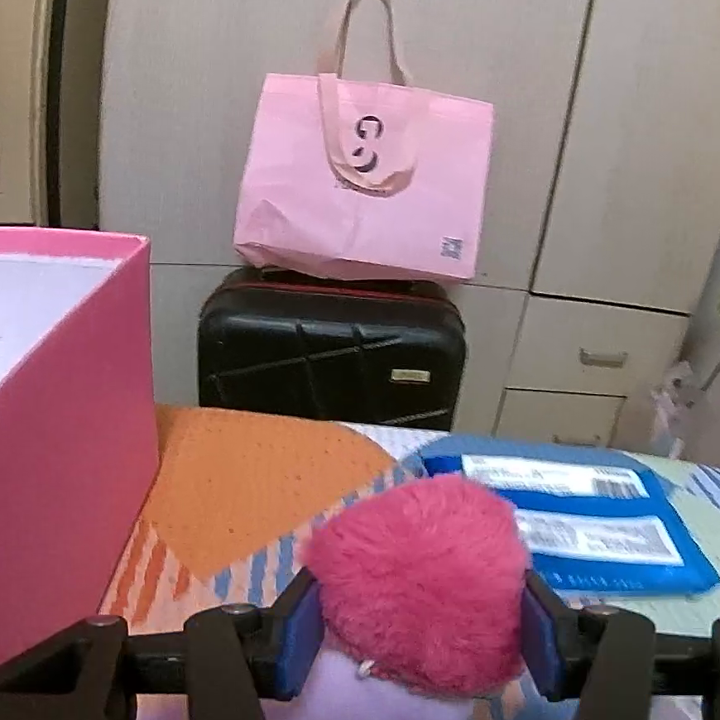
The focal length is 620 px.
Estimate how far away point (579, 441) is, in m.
1.215
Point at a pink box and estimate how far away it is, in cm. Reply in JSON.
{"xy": [14, 338], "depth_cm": 22.9}
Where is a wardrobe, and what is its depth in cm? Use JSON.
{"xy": [616, 47], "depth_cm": 78.1}
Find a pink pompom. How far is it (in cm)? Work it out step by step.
Pixel: (418, 570)
Edges: (330, 627), (528, 559)
Span in pixels = √((528 − 330)² + (627 − 559)²) = 209 px
True span ≈ 4.9 cm
Depth = focal length × true span / span in pixels = 620 × 4.9 / 209 = 14.5 cm
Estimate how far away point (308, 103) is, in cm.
72.4
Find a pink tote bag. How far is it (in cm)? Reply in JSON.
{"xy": [363, 182], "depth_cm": 74.8}
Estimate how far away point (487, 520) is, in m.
0.147
